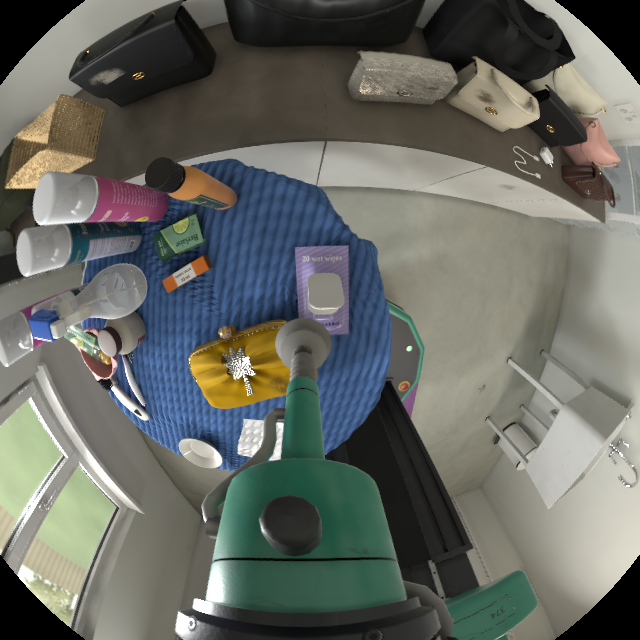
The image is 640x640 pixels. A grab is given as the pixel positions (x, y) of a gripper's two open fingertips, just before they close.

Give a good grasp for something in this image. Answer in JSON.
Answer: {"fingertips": [[182, 260], [194, 286]]}

